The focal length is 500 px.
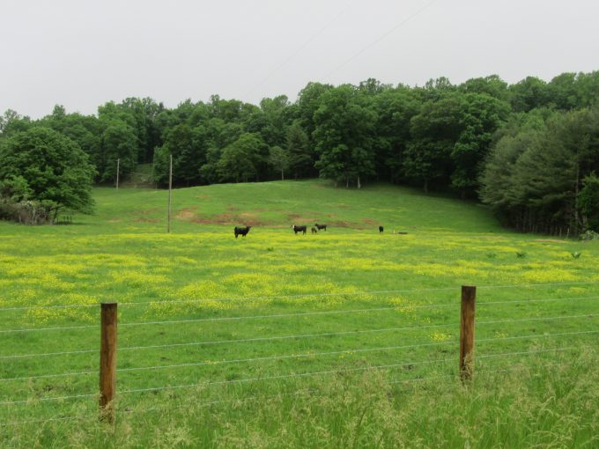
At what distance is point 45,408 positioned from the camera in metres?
8.19

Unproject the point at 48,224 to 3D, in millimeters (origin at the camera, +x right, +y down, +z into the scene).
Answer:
(-29372, -46, 59104)

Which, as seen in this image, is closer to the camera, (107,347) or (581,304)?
(107,347)

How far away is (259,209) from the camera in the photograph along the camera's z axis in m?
77.1

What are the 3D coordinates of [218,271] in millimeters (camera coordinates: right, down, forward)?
(-3827, 2242, 23919)

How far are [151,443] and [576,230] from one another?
66599 millimetres

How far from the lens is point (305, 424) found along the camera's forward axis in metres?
5.29

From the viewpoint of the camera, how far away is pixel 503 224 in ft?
260

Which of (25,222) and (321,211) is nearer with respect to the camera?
(25,222)

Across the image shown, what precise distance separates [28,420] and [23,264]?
21616 mm

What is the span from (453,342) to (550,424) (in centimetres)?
705

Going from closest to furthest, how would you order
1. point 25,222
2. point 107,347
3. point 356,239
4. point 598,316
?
point 107,347 < point 598,316 < point 356,239 < point 25,222

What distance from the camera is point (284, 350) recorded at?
39.8 ft

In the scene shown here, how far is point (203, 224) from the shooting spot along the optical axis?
6519 cm

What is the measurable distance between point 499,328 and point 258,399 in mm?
9901

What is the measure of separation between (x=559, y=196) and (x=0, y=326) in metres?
61.4

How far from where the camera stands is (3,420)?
6.63 metres

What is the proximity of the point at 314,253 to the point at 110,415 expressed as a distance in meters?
26.8

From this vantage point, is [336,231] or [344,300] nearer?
[344,300]

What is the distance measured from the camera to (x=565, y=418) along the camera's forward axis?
5526 millimetres

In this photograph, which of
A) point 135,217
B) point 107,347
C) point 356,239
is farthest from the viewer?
point 135,217

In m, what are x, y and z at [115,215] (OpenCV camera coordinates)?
(-26.28, -1.32, 72.28)

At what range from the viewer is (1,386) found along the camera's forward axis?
980 cm
